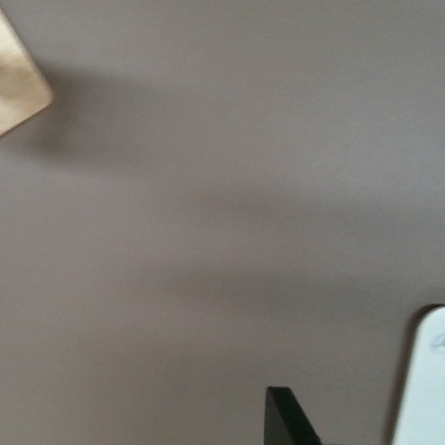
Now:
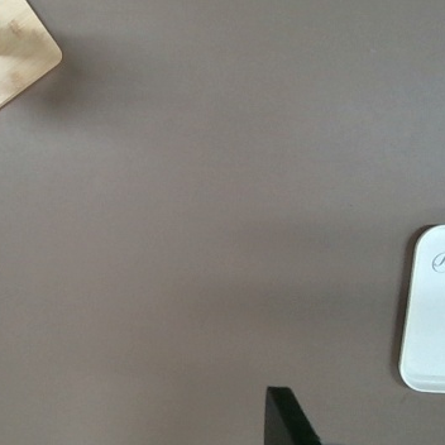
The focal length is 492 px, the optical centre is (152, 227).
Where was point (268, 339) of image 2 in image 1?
[257, 414]
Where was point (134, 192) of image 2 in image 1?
[123, 252]
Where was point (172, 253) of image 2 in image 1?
[161, 320]
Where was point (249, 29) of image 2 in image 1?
[261, 84]
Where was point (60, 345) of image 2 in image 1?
[30, 412]
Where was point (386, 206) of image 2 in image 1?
[391, 282]
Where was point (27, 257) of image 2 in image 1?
out of view
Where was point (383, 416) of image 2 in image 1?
out of view
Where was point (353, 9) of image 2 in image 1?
[373, 71]
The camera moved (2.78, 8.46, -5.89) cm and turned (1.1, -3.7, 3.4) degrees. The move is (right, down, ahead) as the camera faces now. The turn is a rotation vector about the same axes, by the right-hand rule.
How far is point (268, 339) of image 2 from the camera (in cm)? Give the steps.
Match in image 1: (257, 414)
Lens distortion: small
Corrected for the turn = (257, 414) rotated by (-1.1, 3.7, -3.4) degrees = (303, 420)
Disparity in y = 420 - 339 = 81 px
Pixels from centre = 420 - 227 = 193 px
Depth = (focal length * move down - pixels from centre * move ahead) / disparity = (492 * 8.46 - 193 * (-5.89)) / 81 = (4162.32 - (-1136.77)) / 81 = 5299.09 / 81 = 65.4 cm
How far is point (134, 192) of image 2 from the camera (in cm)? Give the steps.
Match in image 1: (123, 252)
Lens distortion: small
Corrected for the turn = (123, 252) rotated by (-1.1, 3.7, -3.4) degrees = (157, 262)
Disparity in y = 262 - 192 = 70 px
Pixels from centre = 262 - 227 = 35 px
Depth = (focal length * move down - pixels from centre * move ahead) / disparity = (492 * 8.46 - 35 * (-5.89)) / 70 = (4162.32 - (-206.15)) / 70 = 4368.47 / 70 = 62.4 cm
